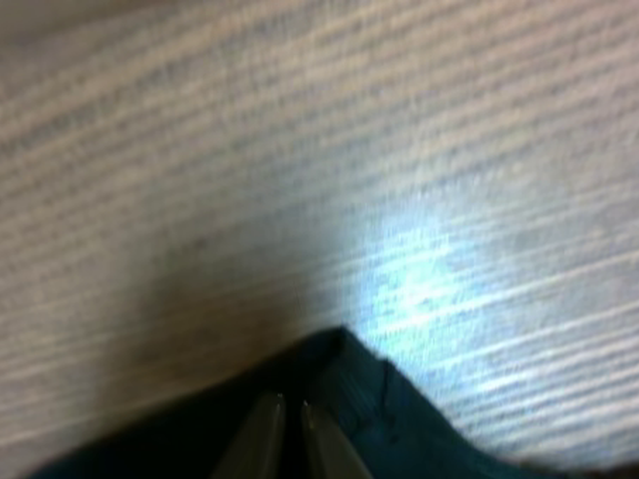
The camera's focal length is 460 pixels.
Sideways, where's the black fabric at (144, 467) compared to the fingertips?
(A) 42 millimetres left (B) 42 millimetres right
A
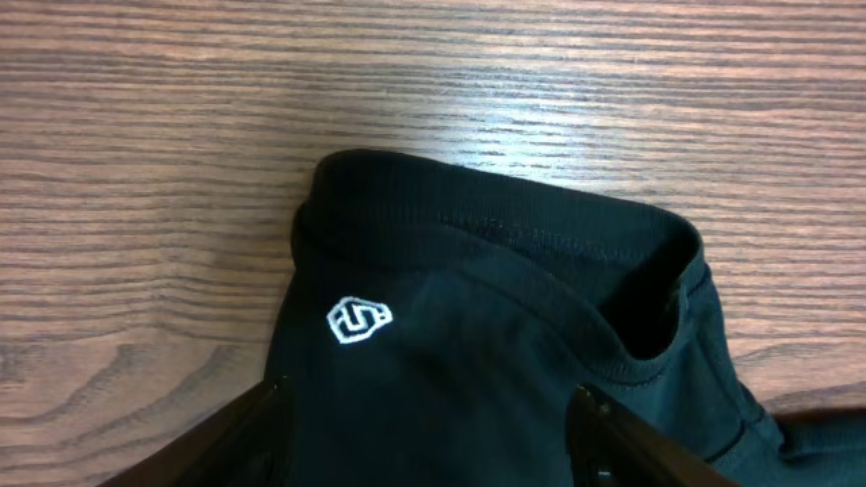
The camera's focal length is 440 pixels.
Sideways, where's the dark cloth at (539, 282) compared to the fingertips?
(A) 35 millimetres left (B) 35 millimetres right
B
